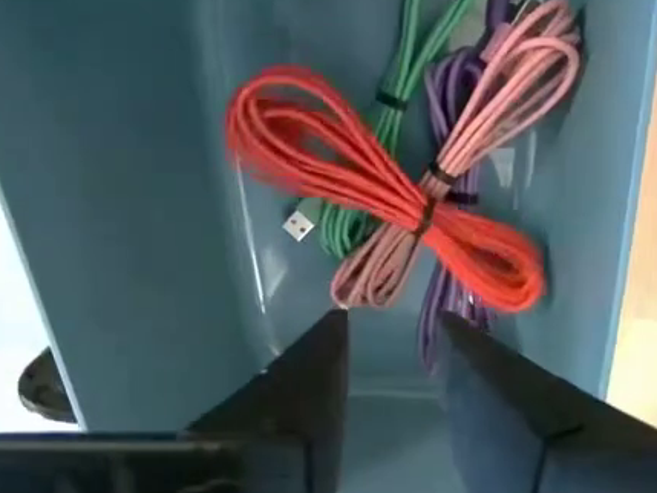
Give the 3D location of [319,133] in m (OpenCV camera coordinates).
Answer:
(-0.004, -0.048, 0.214)

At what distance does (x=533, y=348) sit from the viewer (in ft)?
0.811

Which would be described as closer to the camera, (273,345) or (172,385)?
(172,385)

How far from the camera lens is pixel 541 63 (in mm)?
180

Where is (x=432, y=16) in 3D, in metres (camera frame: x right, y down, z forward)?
(0.044, -0.097, 0.208)

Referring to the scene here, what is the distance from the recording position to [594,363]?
0.182 metres

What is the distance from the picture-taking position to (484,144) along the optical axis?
0.668ft

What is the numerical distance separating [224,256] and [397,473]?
0.138 metres

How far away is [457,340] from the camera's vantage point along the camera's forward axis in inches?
3.50

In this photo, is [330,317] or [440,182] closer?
[330,317]

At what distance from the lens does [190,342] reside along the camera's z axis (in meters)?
0.232

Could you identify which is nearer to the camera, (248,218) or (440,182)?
(440,182)

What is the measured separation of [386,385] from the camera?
284mm

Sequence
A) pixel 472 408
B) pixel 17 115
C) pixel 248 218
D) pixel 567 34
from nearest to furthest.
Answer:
pixel 472 408
pixel 17 115
pixel 567 34
pixel 248 218

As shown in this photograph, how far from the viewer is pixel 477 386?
7.7 centimetres

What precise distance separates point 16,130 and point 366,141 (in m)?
0.123

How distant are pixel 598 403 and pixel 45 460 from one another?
6.4 cm

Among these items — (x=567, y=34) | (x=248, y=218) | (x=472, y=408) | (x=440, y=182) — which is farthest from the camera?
(x=248, y=218)

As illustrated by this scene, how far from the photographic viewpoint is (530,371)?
0.248 ft

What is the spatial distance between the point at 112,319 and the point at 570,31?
0.661 feet

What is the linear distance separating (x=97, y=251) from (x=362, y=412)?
0.526 feet

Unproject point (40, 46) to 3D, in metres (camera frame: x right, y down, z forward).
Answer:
(-0.091, -0.063, 0.161)

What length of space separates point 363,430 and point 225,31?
8.20 inches
